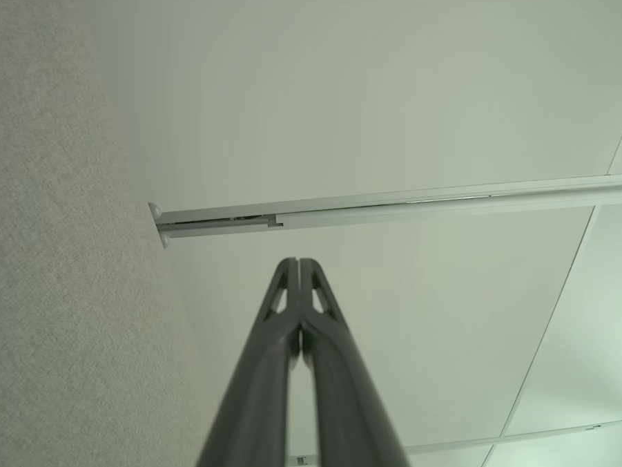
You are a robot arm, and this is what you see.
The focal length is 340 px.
What is the true 3D distance from pixel x=357, y=188 to pixel x=565, y=186?
A. 25 centimetres B. 6 centimetres C. 13 centimetres D. 48 centimetres
D
What is the true 3D distance from pixel x=213, y=138 to pixel x=443, y=349?
A. 89 centimetres B. 141 centimetres
A
What is the true 3D distance from pixel x=71, y=454 to pixel x=433, y=16?
A. 145 centimetres B. 75 centimetres
B
From the camera, how far is pixel x=443, y=349?
A. 103 centimetres B. 224 centimetres C. 486 centimetres
A
I'd like the distance from the camera to pixel x=213, y=138.
A. 28 centimetres B. 43 centimetres C. 106 centimetres D. 68 centimetres
D
What's the distance from my viewpoint to pixel x=71, y=454?
A. 20 centimetres B. 11 centimetres C. 6 centimetres
A
What's the z-distance of pixel x=357, y=188 from the camera?
A. 49 centimetres B. 31 centimetres C. 76 centimetres D. 20 centimetres
C
Tell me the distance from the viewpoint to pixel x=49, y=248.
A. 10 centimetres B. 21 centimetres
B
